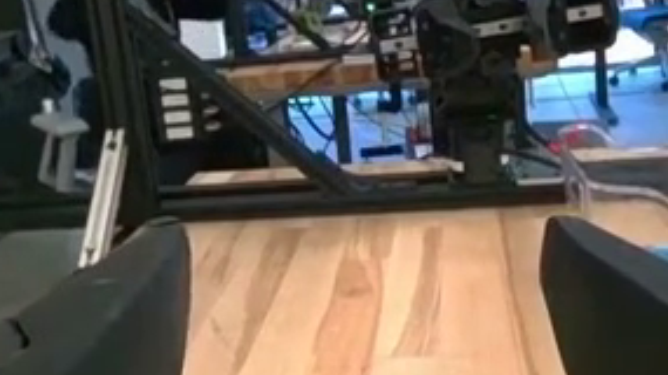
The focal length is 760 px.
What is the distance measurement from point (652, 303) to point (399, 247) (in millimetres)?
616

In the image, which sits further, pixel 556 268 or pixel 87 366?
pixel 556 268

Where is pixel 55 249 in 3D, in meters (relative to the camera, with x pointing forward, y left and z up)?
(0.810, 0.297, -0.065)

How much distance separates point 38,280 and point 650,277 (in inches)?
28.36

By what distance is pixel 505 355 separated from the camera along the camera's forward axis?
50.4 cm

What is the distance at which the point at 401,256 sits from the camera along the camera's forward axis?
2.202 ft

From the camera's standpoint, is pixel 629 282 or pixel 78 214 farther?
pixel 78 214

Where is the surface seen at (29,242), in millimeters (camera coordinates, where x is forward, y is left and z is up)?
(850, 341, -61)

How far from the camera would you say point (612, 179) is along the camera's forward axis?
2.570 feet

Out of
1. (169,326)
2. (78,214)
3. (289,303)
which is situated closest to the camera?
(169,326)

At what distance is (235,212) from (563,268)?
28.69 inches

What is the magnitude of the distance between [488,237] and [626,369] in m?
0.61

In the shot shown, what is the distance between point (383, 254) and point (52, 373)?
0.62 metres

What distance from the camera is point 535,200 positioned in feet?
2.49

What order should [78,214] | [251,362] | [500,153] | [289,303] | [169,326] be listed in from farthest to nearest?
[78,214] → [500,153] → [289,303] → [251,362] → [169,326]

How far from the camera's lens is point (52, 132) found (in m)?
0.88

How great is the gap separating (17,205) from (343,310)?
48.9 centimetres

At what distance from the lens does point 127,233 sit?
822mm

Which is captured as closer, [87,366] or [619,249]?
[87,366]

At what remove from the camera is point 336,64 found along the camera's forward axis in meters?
1.77

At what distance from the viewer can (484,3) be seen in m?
0.60

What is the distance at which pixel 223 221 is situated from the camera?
0.81 meters

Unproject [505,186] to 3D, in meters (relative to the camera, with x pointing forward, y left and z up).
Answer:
(0.766, -0.169, 0.002)
